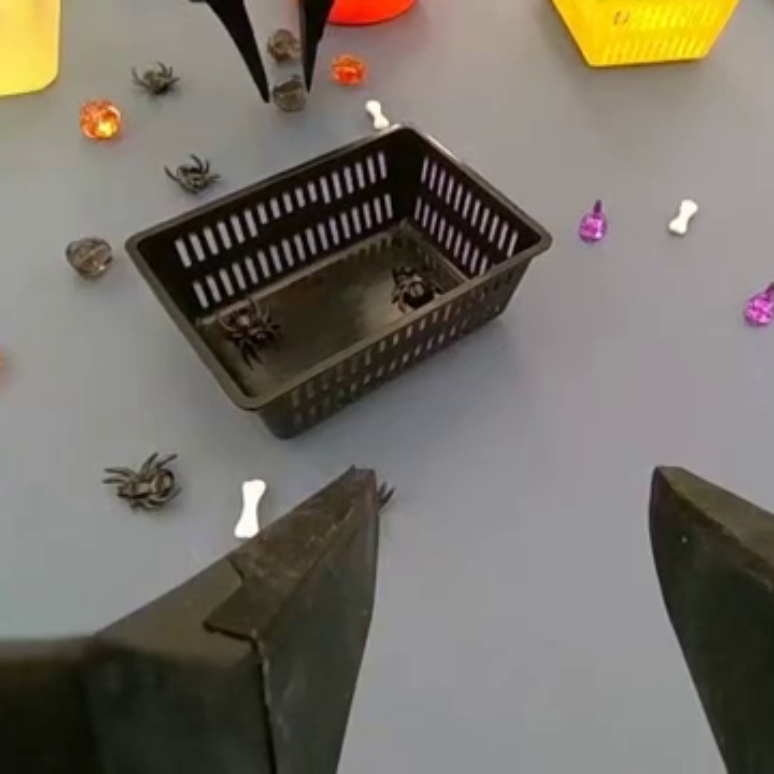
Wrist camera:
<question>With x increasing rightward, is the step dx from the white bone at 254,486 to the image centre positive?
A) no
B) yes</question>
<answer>B</answer>
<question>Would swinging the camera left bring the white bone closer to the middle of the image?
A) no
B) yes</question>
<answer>B</answer>
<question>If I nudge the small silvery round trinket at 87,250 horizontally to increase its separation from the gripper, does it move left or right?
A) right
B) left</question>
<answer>B</answer>
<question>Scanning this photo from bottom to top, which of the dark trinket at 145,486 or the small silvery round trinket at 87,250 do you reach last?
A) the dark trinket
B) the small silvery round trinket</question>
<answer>B</answer>
